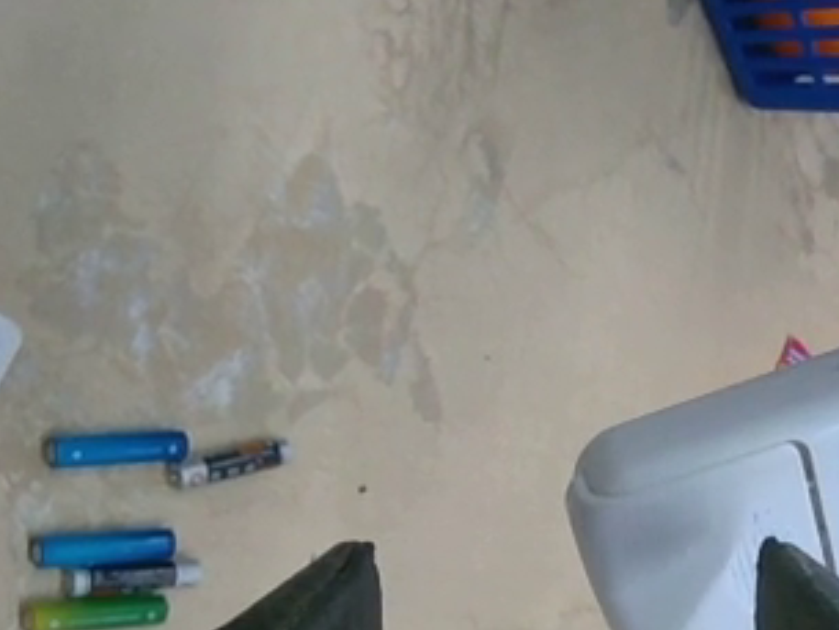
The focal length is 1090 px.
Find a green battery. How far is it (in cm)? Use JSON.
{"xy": [125, 609], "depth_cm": 34.3}
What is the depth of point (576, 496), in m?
0.162
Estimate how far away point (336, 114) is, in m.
0.393
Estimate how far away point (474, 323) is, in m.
0.450
